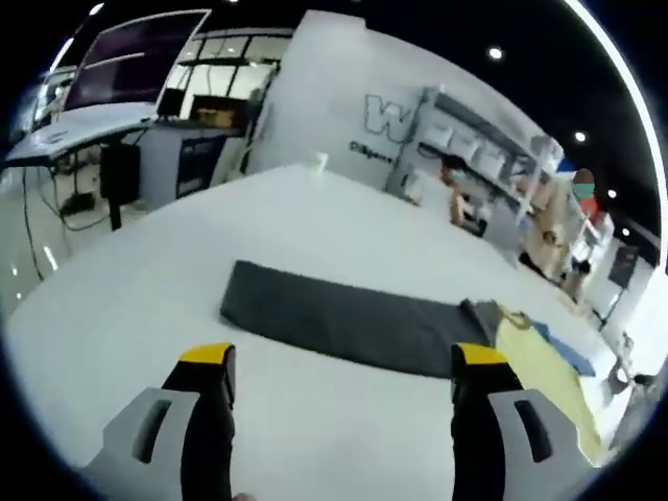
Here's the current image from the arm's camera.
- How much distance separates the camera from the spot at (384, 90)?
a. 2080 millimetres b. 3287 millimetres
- a
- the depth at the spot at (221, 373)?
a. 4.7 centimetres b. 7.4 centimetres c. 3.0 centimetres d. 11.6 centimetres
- b
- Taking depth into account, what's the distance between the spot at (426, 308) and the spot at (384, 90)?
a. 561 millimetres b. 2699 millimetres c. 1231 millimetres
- b
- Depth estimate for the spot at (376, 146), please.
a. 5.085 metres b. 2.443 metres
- b
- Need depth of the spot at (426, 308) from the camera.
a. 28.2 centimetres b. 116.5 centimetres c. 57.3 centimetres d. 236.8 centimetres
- a
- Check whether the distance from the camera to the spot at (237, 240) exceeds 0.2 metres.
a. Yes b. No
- a
